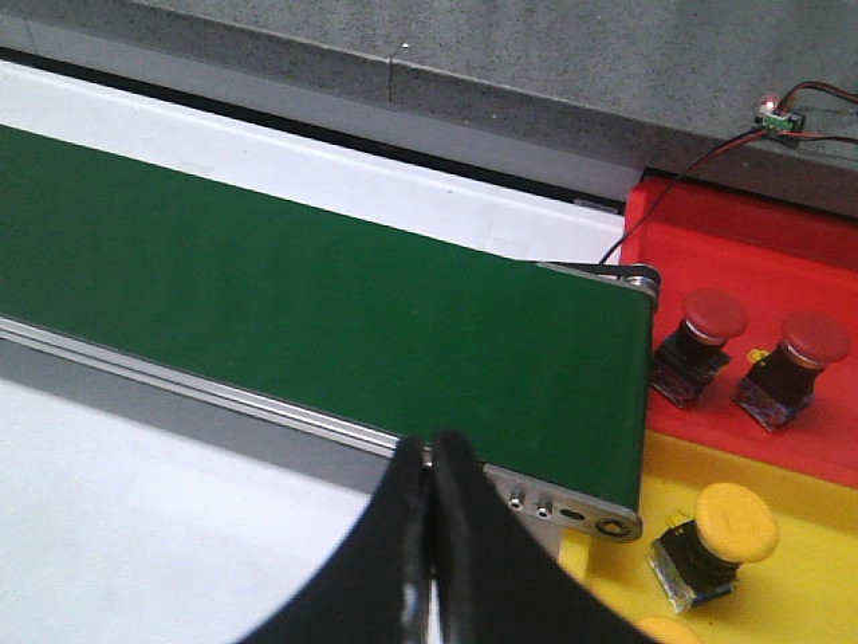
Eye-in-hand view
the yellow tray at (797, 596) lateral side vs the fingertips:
Right.
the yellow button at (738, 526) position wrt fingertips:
Right: 0.138 metres / down: 0.129 metres / forward: 0.151 metres.
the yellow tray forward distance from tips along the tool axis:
0.184 metres.
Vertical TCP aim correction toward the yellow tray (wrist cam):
Down.
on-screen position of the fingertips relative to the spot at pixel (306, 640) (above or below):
Above.
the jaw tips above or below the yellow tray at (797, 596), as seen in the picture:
Above.
